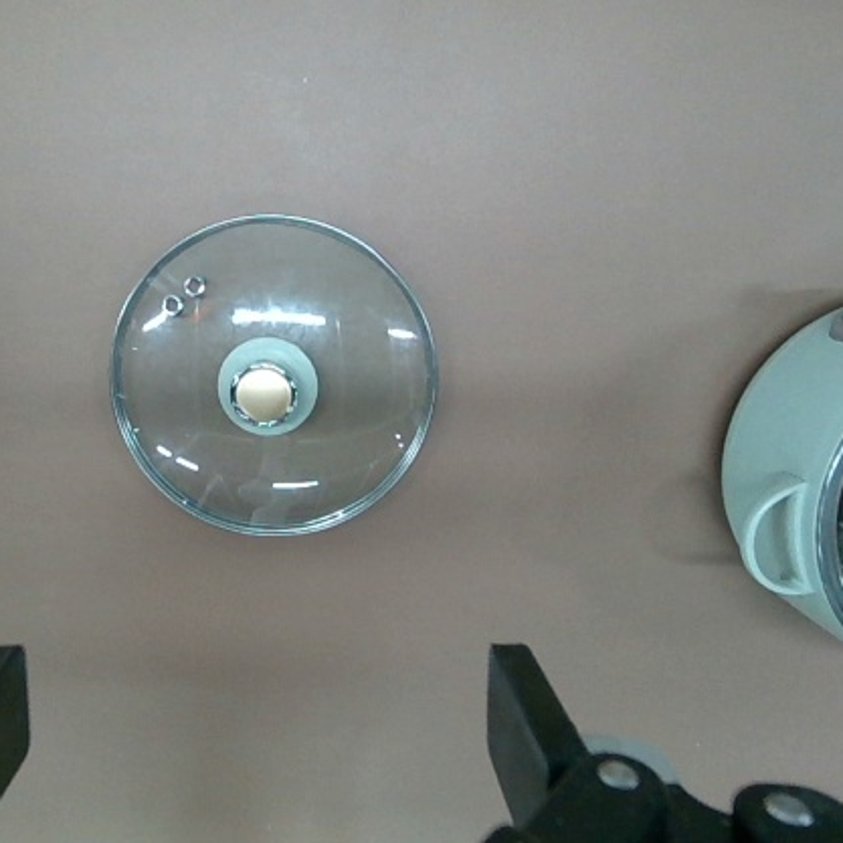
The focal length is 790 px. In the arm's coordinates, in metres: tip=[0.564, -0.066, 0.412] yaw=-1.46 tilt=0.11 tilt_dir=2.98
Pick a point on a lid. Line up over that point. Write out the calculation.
Lid: pixel (273, 377)
Spot straight below the gripper: (312, 339)
Gap right in the image ≈ -0.025 m
Gap up in the image ≈ -0.017 m
Image right, in the arm's axes = (cos(yaw), sin(yaw)) = (cos(-1.46), sin(-1.46)) = (0.111, -0.994)
Image up, in the arm's axes = (-sin(yaw), cos(yaw)) = (0.994, 0.111)
Move = gap right × image right + gap up × image up = -0.025 × (0.111, -0.994) + (-0.017) × (0.994, 0.111) = (-0.020, 0.023) m
New position = tip + move = (0.564, -0.066) + (-0.020, 0.023) = (0.544, -0.043) m
Distance to move = √((-0.020)² + 0.023²) = 0.030 m
Lined up to begin with (within 0.02 m)? 0.030 ≥ 0.02, so no
